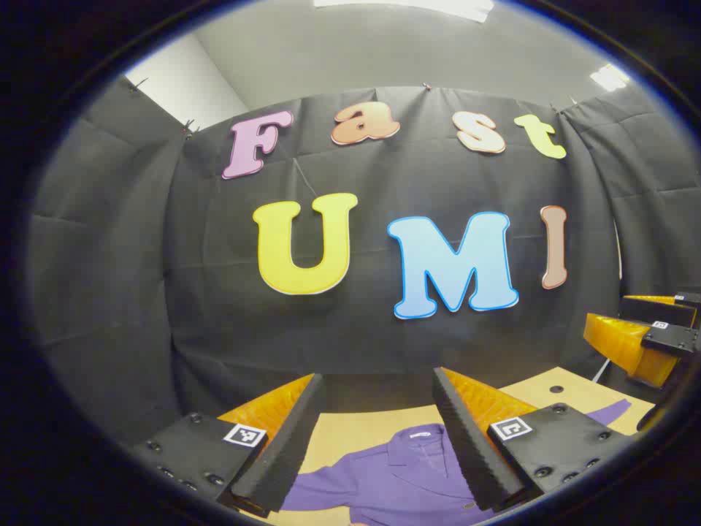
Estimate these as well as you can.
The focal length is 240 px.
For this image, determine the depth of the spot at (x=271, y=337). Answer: 69.7 centimetres.
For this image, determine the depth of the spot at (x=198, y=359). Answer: 71.2 centimetres.
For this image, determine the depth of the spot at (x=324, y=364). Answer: 67.3 centimetres.
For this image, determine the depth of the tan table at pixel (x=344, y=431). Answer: 53.1 centimetres.
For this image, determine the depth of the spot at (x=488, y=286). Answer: 64.4 centimetres.
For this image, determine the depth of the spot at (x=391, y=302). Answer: 67.8 centimetres.
